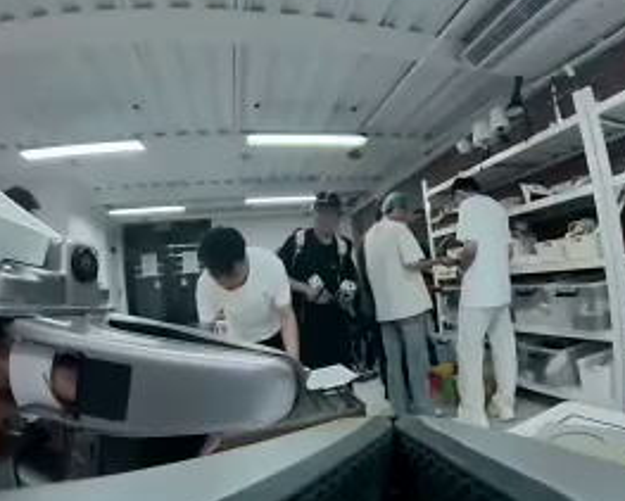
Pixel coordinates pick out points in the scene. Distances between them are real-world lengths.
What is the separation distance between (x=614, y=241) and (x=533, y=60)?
1585mm

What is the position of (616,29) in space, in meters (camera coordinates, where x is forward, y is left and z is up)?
(1.616, -1.996, 1.530)

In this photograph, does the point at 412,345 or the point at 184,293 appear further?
the point at 184,293

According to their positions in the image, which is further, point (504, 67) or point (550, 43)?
point (504, 67)

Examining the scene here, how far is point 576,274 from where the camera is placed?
210.4cm

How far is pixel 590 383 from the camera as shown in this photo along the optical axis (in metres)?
1.615

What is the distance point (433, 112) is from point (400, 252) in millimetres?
2281

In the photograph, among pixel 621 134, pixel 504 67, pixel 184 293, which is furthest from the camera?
pixel 184 293

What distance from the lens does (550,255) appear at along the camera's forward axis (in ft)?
6.446

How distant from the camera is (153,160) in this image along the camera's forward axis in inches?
177.22

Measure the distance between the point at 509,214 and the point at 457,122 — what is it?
6.527 ft

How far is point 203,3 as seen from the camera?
202.5 centimetres

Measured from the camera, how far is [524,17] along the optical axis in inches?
69.08

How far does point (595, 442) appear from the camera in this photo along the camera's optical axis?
1.135 feet

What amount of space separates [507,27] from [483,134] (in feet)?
2.731

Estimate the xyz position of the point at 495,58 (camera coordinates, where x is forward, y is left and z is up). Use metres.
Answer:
(2.180, -1.292, 1.429)

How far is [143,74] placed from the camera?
107.04 inches

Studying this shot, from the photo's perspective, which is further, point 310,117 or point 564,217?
point 310,117

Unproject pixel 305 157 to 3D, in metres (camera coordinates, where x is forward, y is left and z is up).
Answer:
(5.039, 0.124, 1.311)

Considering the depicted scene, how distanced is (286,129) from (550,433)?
159.75 inches

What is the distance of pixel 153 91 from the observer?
2.980 meters

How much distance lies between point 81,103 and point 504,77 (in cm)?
391.3

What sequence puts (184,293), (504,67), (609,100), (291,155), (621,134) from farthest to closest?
(184,293) → (291,155) → (504,67) → (621,134) → (609,100)
